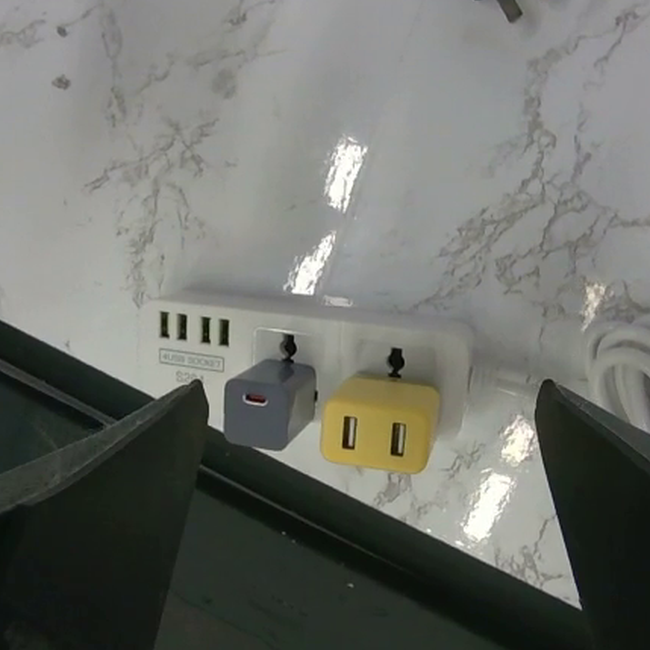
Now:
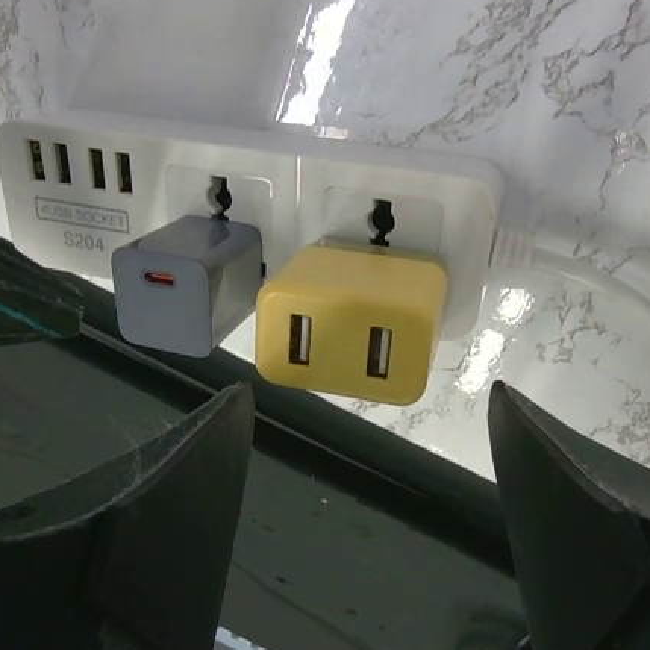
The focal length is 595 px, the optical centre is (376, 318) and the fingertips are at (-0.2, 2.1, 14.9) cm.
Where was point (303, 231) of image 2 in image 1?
[344, 369]
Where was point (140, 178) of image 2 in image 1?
[235, 335]
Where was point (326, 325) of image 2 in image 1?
[366, 422]
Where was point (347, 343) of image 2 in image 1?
[378, 433]
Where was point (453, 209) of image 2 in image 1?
[442, 353]
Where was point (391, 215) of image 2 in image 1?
[402, 358]
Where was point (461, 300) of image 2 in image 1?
[449, 413]
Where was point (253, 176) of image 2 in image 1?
[312, 334]
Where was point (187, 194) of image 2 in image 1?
[267, 346]
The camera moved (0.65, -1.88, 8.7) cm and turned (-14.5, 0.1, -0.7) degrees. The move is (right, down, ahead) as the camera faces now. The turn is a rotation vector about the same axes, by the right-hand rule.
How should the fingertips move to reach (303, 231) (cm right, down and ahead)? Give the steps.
In image 1: (344, 369)
Lens distortion: small
With the camera's turn undone = (344, 369) rotated by (14.5, -0.1, 0.7) degrees = (343, 217)
Shift in x = 343 - 303 = 40 px
Pixels from centre = 343 - 376 = -33 px
Depth = (focal length * move right - pixels from centre * move ahead) / shift = (595 * 0.65 - (-33) * 8.7) / 40 = (386.75 - (-287.1)) / 40 = 673.85 / 40 = 16.8 cm
Right of the camera = (x - centre x) * depth / focal length = (303 - 376) * 16.8 / 595 = -2.1 cm
Down from the camera = (y - centre y) * depth / focal length = (231 - 318) * 16.8 / 595 = -2.5 cm
Offset = (right, down, depth) - fingertips = (-2.1, -2.5, 16.8) - (-0.2, 2.1, 14.9) = (-1.9, -4.6, 1.9) cm
If I closed now, would that point be between the fingertips? no
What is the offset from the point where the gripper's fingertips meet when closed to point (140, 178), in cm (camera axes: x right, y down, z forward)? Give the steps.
In image 1: (235, 335)
Lens distortion: small
With the camera's turn undone = (235, 335) rotated by (14.5, -0.1, 0.7) degrees = (231, 180)
Shift in x = 231 - 140 = 91 px
Pixels from centre = 231 - 376 = -145 px
Depth = (focal length * move right - pixels from centre * move ahead) / shift = (595 * 0.65 - (-145) * 8.7) / 91 = (386.75 - (-1261.5)) / 91 = 1648.25 / 91 = 18.1 cm
Right of the camera = (x - centre x) * depth / focal length = (140 - 376) * 18.1 / 595 = -7.2 cm
Down from the camera = (y - centre y) * depth / focal length = (178 - 318) * 18.1 / 595 = -4.3 cm
Offset = (right, down, depth) - fingertips = (-7.2, -4.3, 18.1) - (-0.2, 2.1, 14.9) = (-7.0, -6.4, 3.2) cm
If I closed now, would that point be between the fingertips? no
